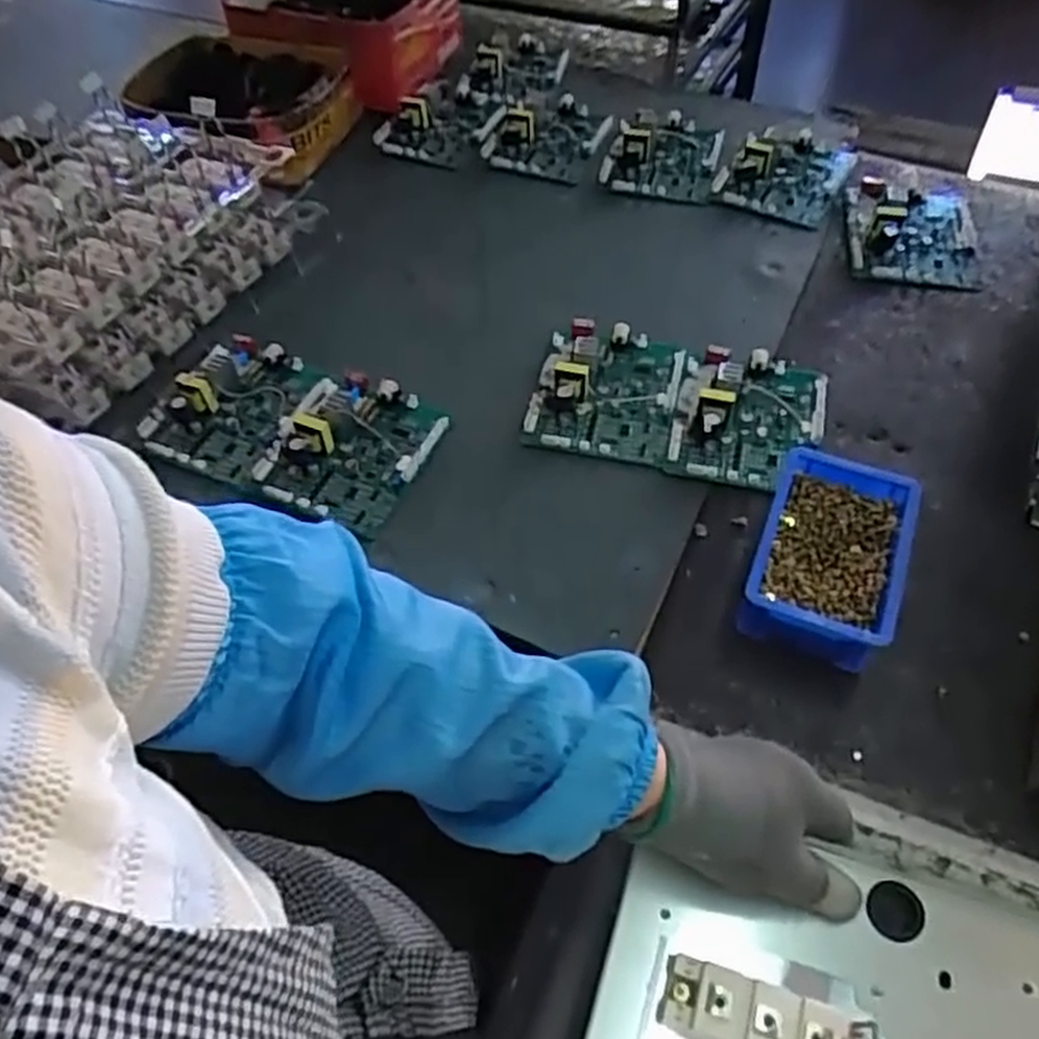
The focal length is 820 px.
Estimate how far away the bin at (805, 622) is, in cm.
60.4
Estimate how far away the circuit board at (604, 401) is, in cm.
72.4
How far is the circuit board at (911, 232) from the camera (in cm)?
85.2
